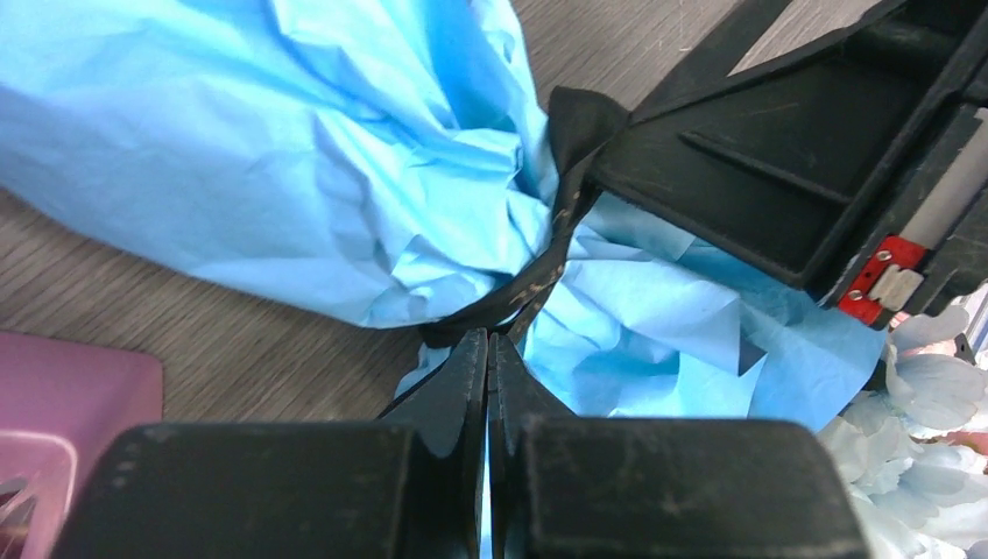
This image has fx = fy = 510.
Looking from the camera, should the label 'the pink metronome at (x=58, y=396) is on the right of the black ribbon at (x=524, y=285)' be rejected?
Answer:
Yes.
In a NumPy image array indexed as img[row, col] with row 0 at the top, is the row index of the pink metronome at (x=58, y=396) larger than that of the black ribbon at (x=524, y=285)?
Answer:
Yes.
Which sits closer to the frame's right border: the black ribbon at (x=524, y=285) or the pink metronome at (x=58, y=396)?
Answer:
The black ribbon.
